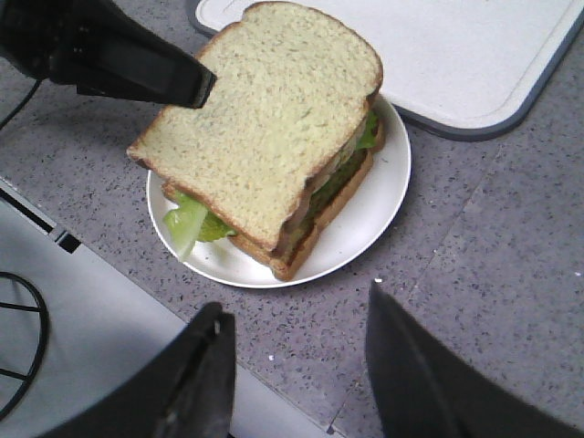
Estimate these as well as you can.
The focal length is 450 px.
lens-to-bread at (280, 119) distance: 26.0 cm
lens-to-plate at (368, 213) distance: 29.2 cm
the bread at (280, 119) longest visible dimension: 13.5 cm
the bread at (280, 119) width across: 9.2 cm
